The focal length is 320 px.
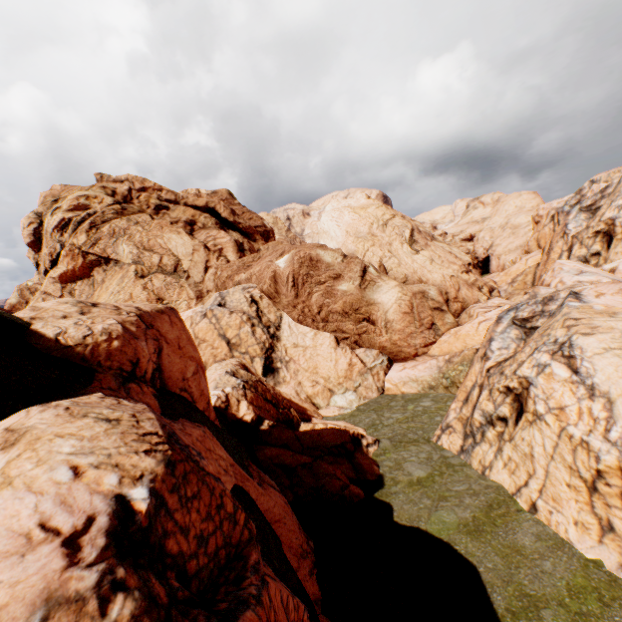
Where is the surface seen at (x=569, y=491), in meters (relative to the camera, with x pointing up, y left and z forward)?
(-5.66, -8.10, 10.14)

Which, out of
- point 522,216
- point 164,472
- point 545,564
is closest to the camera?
point 164,472

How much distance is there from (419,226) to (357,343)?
62.2 feet

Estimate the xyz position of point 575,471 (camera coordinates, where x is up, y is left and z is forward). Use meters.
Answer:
(-4.91, -8.08, 9.87)

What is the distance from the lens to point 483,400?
1401 centimetres

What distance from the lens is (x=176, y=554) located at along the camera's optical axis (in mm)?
3048

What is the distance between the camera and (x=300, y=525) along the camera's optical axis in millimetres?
10829

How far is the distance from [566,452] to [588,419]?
4.06ft

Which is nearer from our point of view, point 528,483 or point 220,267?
point 528,483

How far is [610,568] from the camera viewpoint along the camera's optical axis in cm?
866

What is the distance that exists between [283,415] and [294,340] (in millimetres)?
10388

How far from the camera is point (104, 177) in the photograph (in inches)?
1651

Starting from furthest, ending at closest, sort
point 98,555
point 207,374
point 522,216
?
1. point 522,216
2. point 207,374
3. point 98,555

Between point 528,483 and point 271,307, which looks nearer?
point 528,483

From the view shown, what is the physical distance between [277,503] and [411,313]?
22826 millimetres

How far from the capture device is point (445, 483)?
13.4m

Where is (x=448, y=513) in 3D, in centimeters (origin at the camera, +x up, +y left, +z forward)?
(-729, -493, 1160)

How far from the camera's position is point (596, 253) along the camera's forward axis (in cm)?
2905

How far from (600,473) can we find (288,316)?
2416 centimetres

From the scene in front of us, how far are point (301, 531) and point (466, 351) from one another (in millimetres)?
17810

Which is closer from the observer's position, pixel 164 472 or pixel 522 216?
pixel 164 472

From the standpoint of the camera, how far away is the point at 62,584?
2.20 meters

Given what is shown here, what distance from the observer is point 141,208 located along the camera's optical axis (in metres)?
41.4
